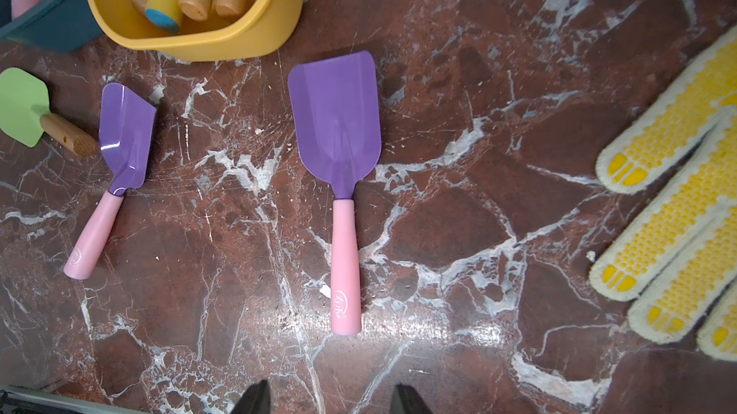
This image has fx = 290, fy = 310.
### Two claims: the purple shovel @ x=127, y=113 is to the left of the yellow-dotted glove, or the purple shovel is to the right of the yellow-dotted glove, from the camera's view. Which direction appears in the false claim: left or right?
right

### In a frame centered on the yellow-dotted glove with image x pointing right, is the x coordinate of the purple shovel positive or negative?
negative

### Would an on-camera flash light the purple shovel less strongly than the yellow-dotted glove?
yes

### With one ping from a sonar on the camera, would it pick up the echo off the purple shovel after the one off the yellow-dotted glove?
yes

